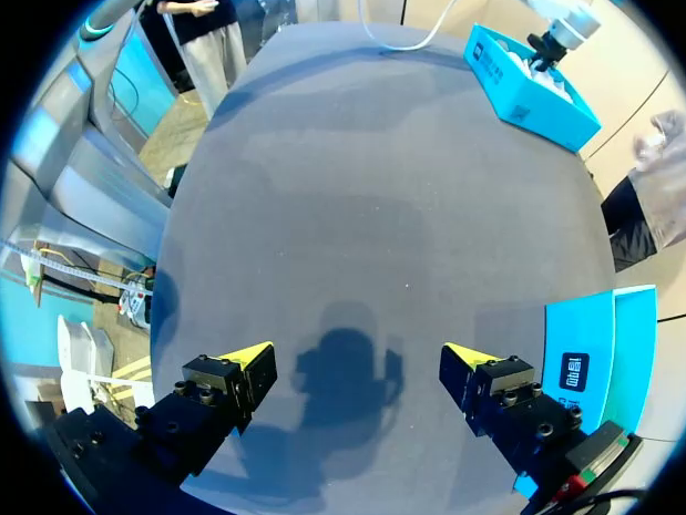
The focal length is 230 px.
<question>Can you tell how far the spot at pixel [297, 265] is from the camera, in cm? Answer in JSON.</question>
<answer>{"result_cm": 29.8}</answer>
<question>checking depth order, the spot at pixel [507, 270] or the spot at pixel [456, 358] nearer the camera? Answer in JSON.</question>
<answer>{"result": "spot at pixel [456, 358]"}</answer>
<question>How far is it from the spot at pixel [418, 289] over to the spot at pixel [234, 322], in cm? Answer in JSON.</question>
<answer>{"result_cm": 24.6}</answer>
